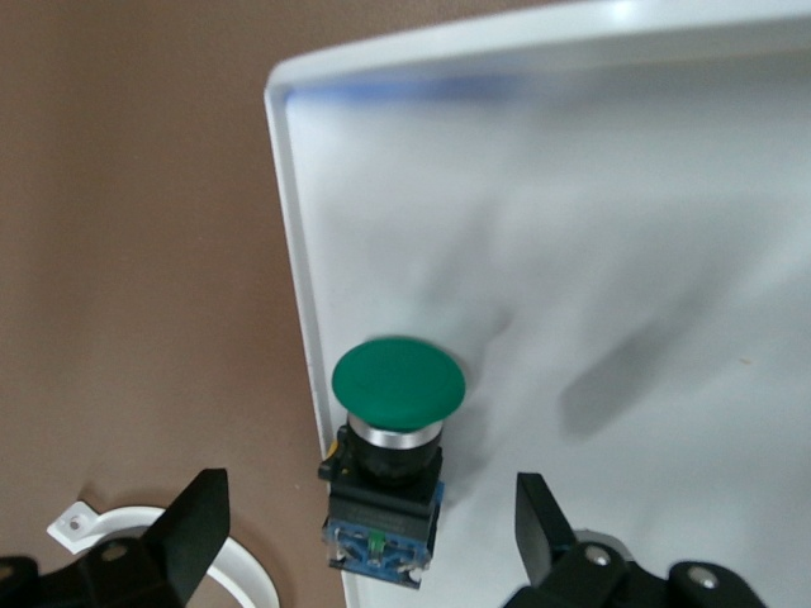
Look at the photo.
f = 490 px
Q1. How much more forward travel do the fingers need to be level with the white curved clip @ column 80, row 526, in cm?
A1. 16.5 cm

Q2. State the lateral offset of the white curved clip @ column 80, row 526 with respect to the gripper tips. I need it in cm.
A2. 21.7 cm left

